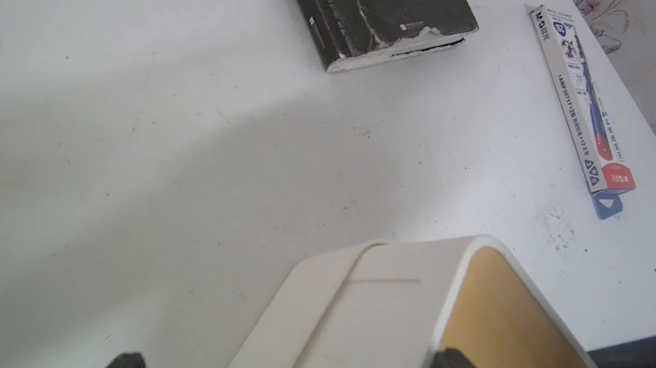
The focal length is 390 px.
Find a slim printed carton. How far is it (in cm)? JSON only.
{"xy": [585, 99], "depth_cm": 36.6}
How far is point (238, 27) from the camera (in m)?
0.23
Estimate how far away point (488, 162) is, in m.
0.30
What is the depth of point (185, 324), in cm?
17.2
